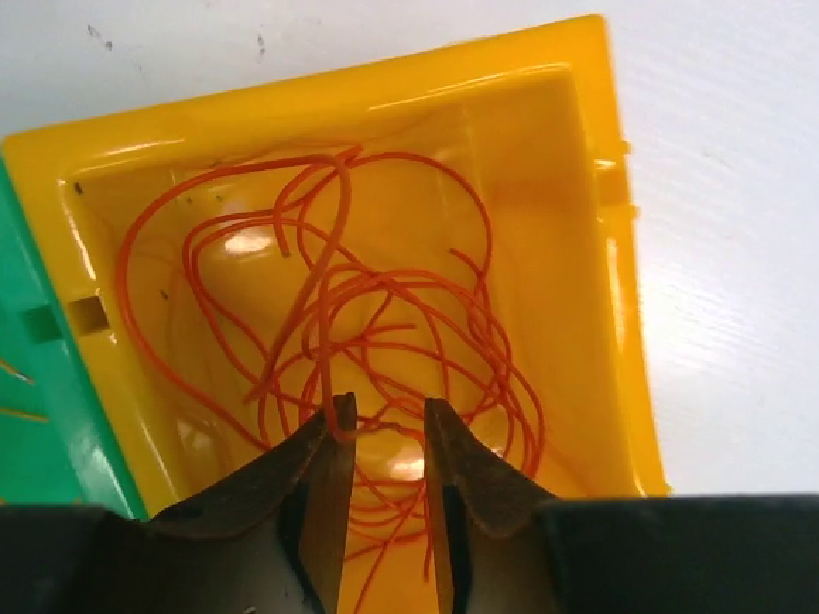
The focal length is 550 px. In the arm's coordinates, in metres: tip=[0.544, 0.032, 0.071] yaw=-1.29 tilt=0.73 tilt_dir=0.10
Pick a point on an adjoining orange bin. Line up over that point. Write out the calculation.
Adjoining orange bin: at (514, 109)
Going straight down, the gripper lands at: (373, 370)
Offset right in the picture ≈ 0.030 m
Offset up in the picture ≈ 0.075 m
Picture right, in the arm's axes = (cos(yaw), sin(yaw)) = (cos(-1.29), sin(-1.29)) = (0.277, -0.961)
Picture up, in the arm's axes = (-sin(yaw), cos(yaw)) = (0.961, 0.277)
Move = offset right × picture right + offset up × picture up = 0.030 × (0.277, -0.961) + 0.075 × (0.961, 0.277) = (0.080, -0.008) m
Goal = tip + move = (0.544, 0.032) + (0.080, -0.008) = (0.624, 0.024) m
Length of the move = √(0.080² + (-0.008)²) = 0.080 m
Lined up to begin with (within 0.02 m)? 0.080 ≥ 0.02, so no
